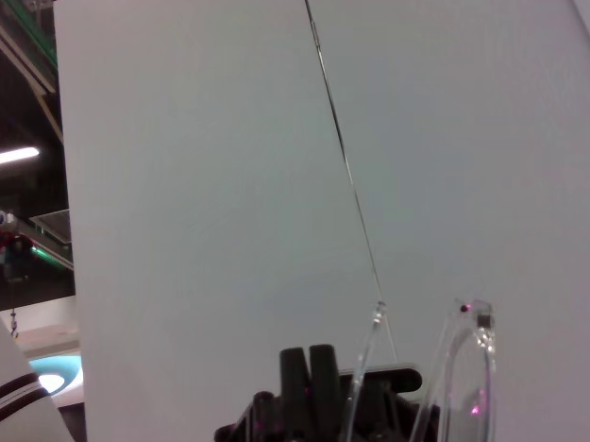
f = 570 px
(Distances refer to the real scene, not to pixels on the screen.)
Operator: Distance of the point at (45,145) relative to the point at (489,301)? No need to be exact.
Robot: It comes to 130 inches.
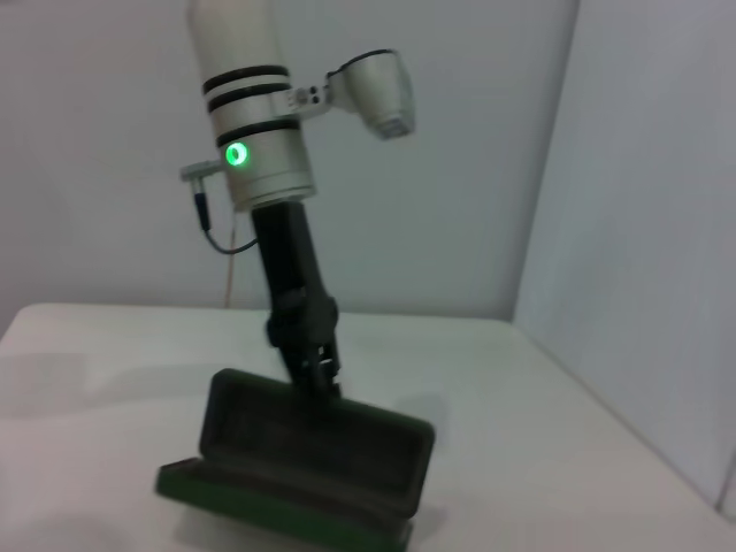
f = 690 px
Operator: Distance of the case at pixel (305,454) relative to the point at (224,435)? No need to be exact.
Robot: It comes to 2 inches.
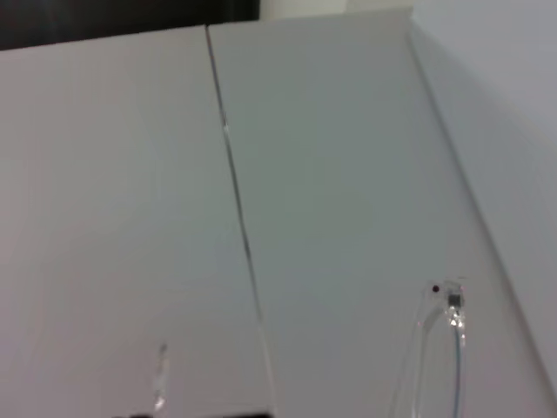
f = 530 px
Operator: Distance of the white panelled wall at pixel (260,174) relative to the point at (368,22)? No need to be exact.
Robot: It comes to 14 inches.
